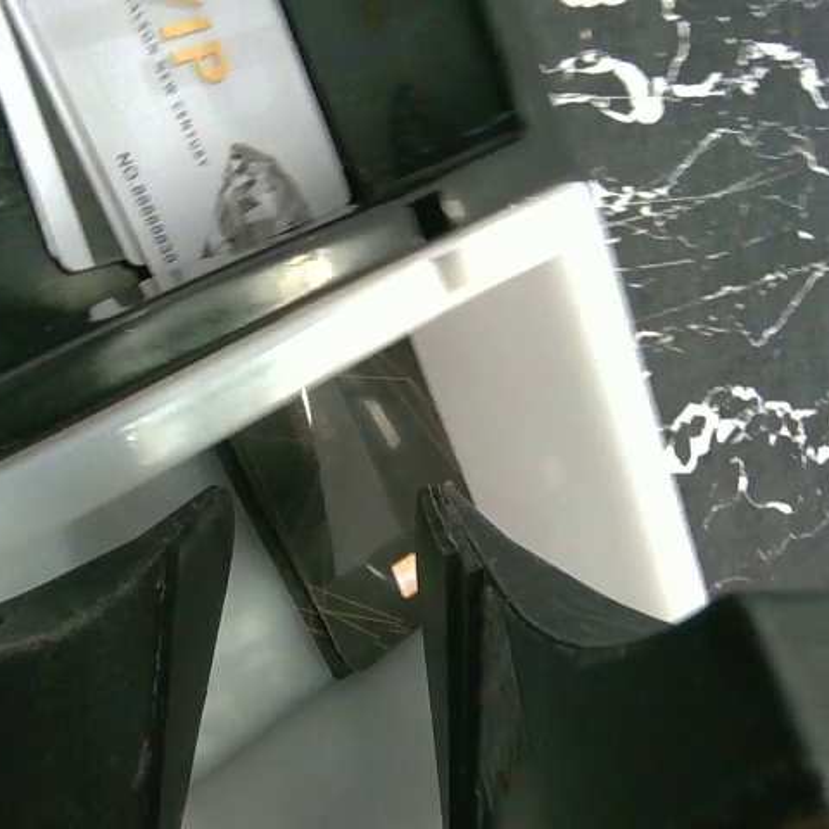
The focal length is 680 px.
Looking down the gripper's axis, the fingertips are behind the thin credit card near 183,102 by 0.07 m.
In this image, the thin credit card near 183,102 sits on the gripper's left.
